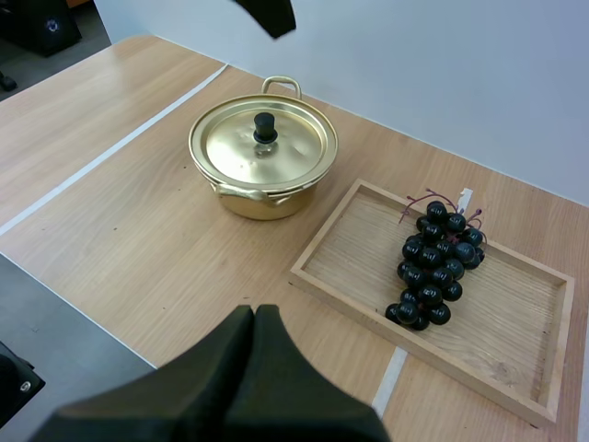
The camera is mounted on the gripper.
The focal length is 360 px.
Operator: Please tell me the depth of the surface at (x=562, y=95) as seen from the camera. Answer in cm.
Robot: Close to 39.9 centimetres.
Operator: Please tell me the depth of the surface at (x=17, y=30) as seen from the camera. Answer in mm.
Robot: Roughly 1797 millimetres.
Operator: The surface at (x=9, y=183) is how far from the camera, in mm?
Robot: Depth: 448 millimetres.
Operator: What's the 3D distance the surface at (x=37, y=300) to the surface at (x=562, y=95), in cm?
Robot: That's roughly 135.3 centimetres.
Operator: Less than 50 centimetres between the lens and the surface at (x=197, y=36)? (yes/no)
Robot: no
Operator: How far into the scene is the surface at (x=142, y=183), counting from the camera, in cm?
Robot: Its depth is about 45.8 centimetres.
